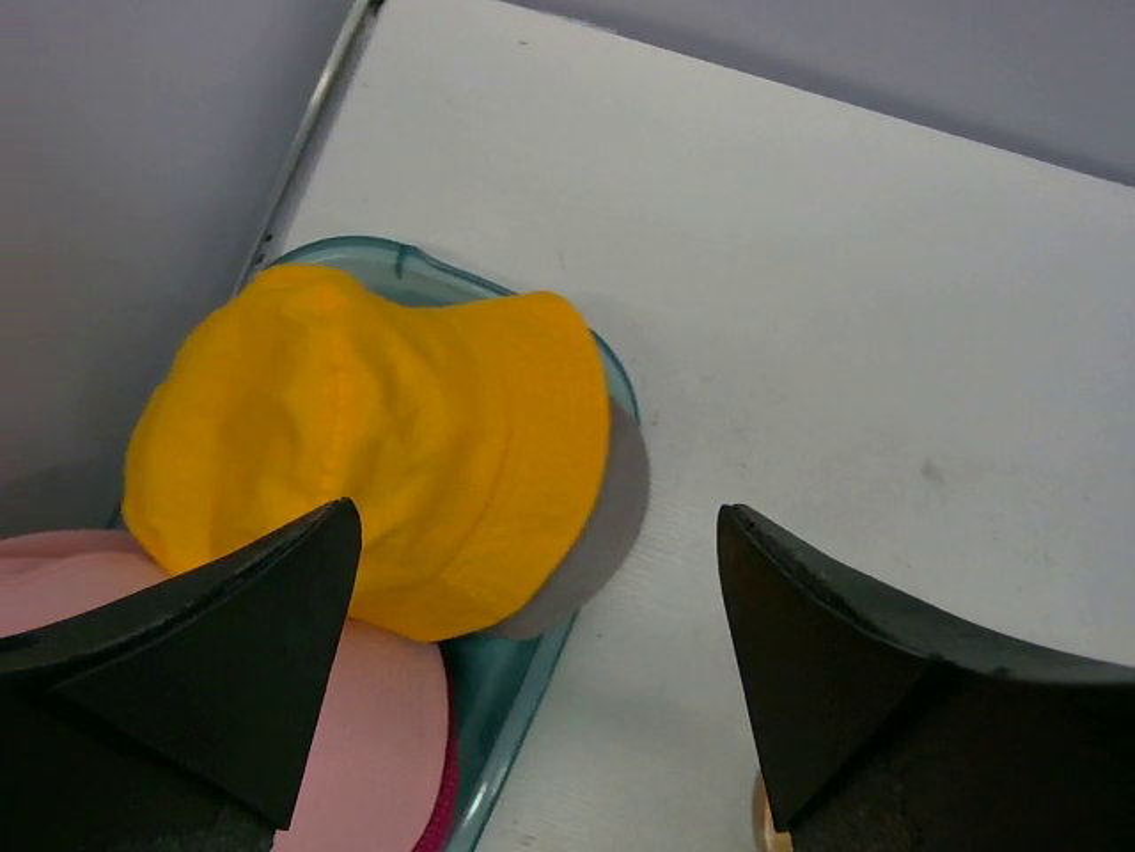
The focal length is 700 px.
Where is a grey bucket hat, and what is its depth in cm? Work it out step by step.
Location: (609, 506)
Edge pixels: (539, 633), (643, 435)
Size in pixels = √((643 - 539)² + (633 - 435)²) = 224 px
Physical size ≈ 11.8 cm
Distance from the camera = focal length × physical size / size in pixels = 700 × 11.8 / 224 = 36.9 cm
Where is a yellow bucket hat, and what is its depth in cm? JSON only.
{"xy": [373, 444], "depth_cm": 27.5}
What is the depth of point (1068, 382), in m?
0.487
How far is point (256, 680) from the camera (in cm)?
9.9
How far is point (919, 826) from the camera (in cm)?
6.9
